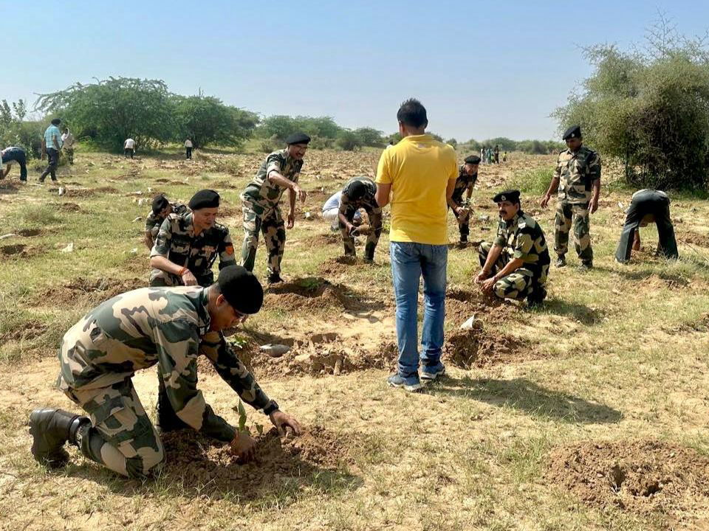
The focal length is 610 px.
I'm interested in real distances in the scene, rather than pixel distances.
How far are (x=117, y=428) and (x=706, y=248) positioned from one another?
28.6ft

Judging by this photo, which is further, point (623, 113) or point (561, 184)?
point (623, 113)

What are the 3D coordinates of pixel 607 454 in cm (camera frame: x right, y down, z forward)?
(128, 96, 306)

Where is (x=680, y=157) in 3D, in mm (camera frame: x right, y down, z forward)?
(8091, -2684, 14950)

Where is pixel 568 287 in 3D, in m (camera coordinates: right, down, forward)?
(2.33, 0.25, 6.59)

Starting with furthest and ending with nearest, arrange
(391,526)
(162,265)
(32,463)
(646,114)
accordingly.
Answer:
(646,114), (162,265), (32,463), (391,526)

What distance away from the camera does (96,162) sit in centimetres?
2217

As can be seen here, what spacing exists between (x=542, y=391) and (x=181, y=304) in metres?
2.51

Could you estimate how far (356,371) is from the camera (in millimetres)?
4404

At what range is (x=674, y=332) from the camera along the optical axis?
5.18 m

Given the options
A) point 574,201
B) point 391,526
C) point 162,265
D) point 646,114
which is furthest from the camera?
point 646,114

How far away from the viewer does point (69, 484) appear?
9.68 feet

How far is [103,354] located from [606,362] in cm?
350

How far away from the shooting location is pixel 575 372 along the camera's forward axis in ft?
14.3

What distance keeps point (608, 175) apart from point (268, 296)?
15.0 metres

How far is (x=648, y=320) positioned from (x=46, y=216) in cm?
889

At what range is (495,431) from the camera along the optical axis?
3.46m

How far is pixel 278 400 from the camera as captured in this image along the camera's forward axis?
391 cm

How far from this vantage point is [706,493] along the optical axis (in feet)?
9.25

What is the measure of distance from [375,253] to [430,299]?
14.5 ft

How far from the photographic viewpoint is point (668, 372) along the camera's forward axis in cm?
433

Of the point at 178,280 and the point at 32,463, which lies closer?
the point at 32,463

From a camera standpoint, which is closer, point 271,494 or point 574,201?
point 271,494
